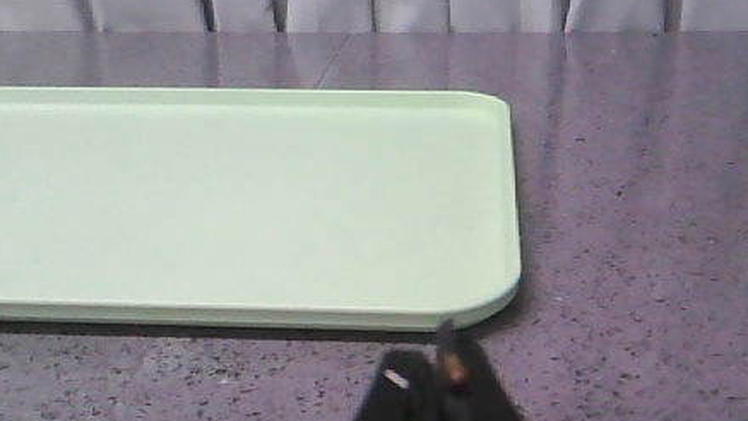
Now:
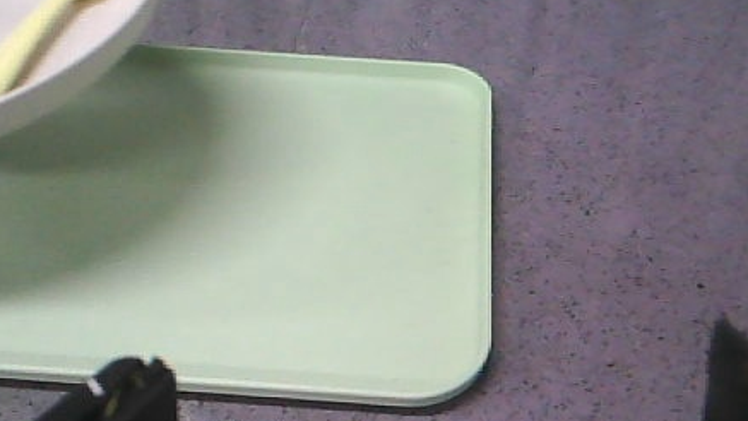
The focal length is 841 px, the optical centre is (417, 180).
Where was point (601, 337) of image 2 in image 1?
[647, 280]
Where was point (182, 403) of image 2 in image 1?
[172, 340]
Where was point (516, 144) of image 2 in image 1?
[538, 150]
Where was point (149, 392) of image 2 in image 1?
on the gripper
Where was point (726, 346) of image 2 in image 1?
on the gripper
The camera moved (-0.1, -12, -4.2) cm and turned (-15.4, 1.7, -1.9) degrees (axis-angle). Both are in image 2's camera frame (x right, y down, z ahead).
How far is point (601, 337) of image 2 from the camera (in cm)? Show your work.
Same point in image 1: (647, 280)
Lens distortion: small
With the camera's turn undone = (647, 280) rotated by (15.4, -1.7, 1.9) degrees = (621, 60)
Parallax in y = 60 - 337 = -277 px
Pixels from centre = 60 - 180 = -120 px
Depth = (focal length · move down - pixels from centre · move ahead) / parallax = (841 · (-12) - (-120) · (-4.2)) / (-277) = (-10092 - 504) / (-277) = -10596 / (-277) = 38.3 cm
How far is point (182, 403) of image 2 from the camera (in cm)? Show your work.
Same point in image 1: (172, 340)
Lens distortion: small
With the camera's turn undone = (172, 340) rotated by (15.4, -1.7, 1.9) degrees = (147, 104)
Parallax in y = 104 - 403 = -299 px
Pixels from centre = 104 - 180 = -76 px
Depth = (focal length · move down - pixels from centre · move ahead) / parallax = (841 · (-12) - (-76) · (-4.2)) / (-299) = (-10092 - 319.2) / (-299) = -10411.2 / (-299) = 34.8 cm
